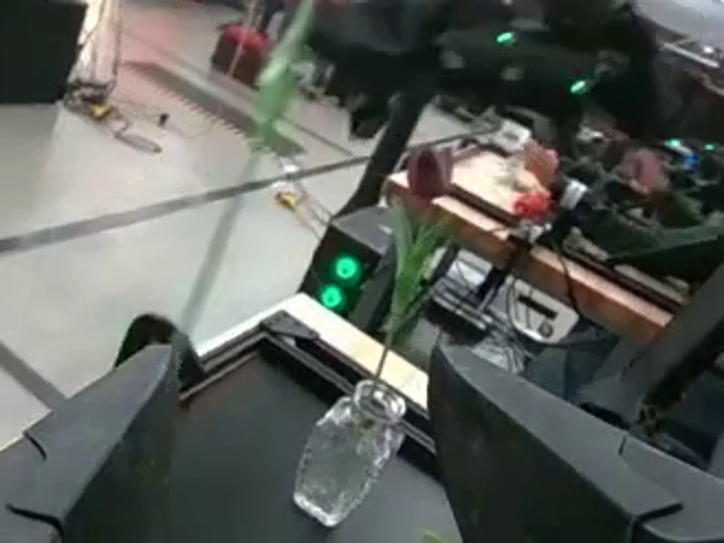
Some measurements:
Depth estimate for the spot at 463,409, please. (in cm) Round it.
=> Looks like 9 cm.
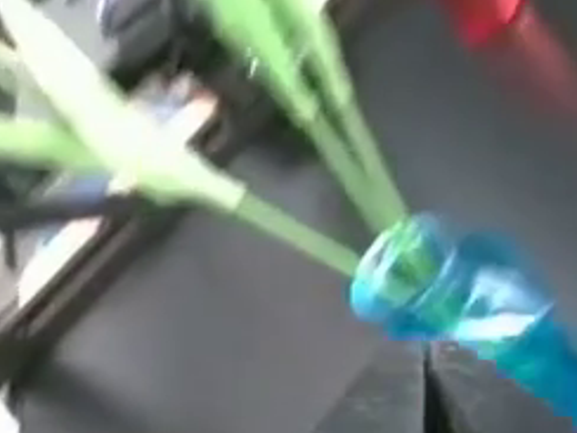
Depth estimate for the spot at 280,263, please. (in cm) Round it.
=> Looks like 60 cm.
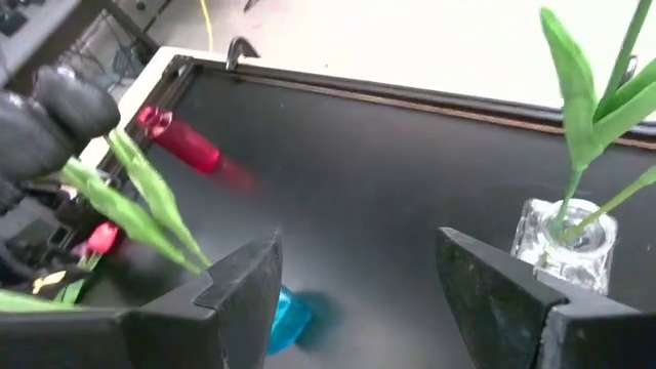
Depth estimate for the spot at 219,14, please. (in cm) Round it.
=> Looks like 242 cm.
